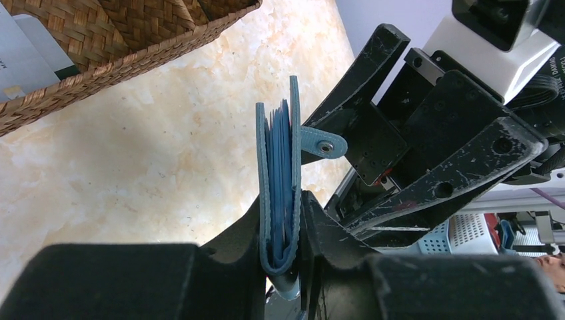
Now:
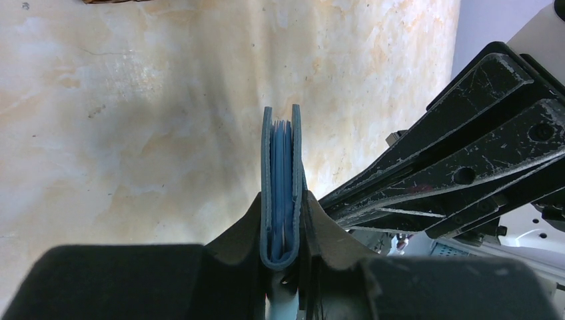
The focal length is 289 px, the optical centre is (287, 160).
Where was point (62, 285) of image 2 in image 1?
on the gripper
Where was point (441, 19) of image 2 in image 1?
[323, 32]
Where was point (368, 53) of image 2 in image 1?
[252, 89]
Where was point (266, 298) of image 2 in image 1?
moved
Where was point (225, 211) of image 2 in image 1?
hidden
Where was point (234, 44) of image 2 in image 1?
[104, 134]
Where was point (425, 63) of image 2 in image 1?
[322, 72]
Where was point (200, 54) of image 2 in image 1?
[72, 154]
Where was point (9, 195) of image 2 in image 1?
out of view
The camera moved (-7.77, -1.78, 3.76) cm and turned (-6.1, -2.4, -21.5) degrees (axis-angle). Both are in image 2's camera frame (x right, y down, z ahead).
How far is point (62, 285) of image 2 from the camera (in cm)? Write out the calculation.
Same point in image 1: it moves with the camera, so can't triangulate
Depth by eye: about 3.1 cm
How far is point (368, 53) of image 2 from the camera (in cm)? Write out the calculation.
Same point in image 1: (252, 89)
Lens distortion: small
With the camera's turn undone = (252, 89) rotated by (6.1, 2.4, 21.5) degrees = (298, 50)
Shift in x = 298 - 368 = -70 px
Pixels from centre = 298 - 287 = 11 px
Depth = (focal length * move right - pixels from centre * move ahead) / shift = (289 * (-7.77) - 11 * 3.76) / (-70) = (-2245.53 - 41.36) / (-70) = -2286.89 / (-70) = 32.7 cm
